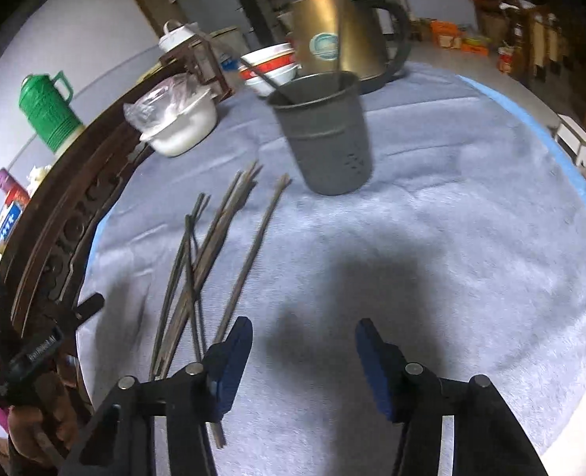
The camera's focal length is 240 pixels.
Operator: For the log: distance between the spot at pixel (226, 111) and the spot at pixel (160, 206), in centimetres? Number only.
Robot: 30.8
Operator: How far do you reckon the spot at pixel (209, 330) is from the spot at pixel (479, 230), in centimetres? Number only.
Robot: 24.6
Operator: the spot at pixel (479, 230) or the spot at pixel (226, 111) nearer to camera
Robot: spot at pixel (479, 230)
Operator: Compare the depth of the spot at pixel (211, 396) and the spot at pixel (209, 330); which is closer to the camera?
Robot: spot at pixel (211, 396)
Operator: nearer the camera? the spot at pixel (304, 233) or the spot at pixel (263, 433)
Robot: spot at pixel (263, 433)
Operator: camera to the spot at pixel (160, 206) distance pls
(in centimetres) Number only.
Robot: 35.4
